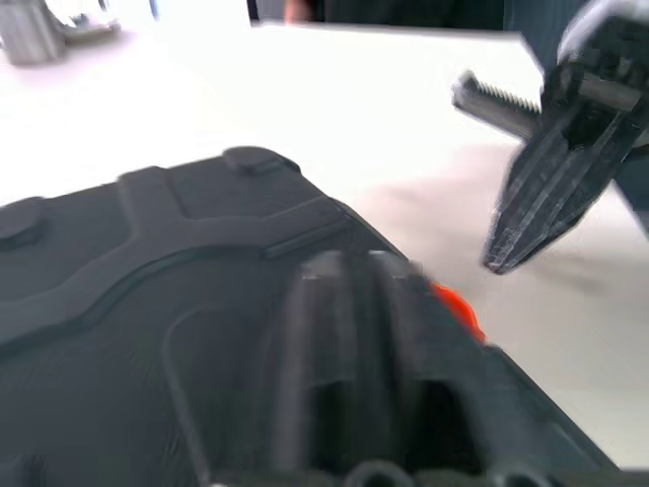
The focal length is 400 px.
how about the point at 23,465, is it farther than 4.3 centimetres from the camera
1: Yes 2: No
1

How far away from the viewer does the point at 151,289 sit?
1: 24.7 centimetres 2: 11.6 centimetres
2

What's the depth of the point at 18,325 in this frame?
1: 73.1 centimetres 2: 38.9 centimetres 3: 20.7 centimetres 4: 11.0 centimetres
4

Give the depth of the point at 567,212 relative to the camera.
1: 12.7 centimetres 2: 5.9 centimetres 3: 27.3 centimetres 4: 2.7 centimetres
1

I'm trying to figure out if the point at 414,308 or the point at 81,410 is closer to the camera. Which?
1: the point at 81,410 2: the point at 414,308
2

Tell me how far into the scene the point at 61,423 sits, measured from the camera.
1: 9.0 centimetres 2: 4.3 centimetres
1

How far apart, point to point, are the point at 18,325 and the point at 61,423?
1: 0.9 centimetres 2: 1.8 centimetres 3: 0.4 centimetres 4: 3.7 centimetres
4

